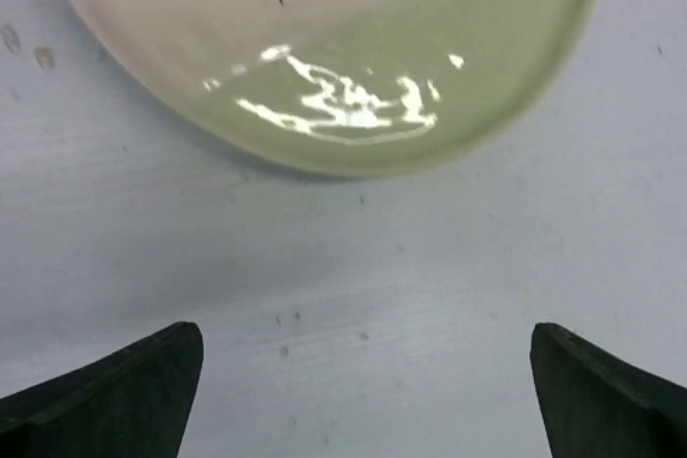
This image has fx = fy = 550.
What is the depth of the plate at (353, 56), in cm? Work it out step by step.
Physical size ≈ 17.1 cm
Edge pixels: (110, 54), (571, 54)
Apparent size = 571 - 110 = 461 px
Depth = focal length * physical size / apparent size = 550 * 17.1 / 461 = 20.4 cm
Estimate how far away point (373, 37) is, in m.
0.201
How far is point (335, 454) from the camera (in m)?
0.240
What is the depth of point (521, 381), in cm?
26.8
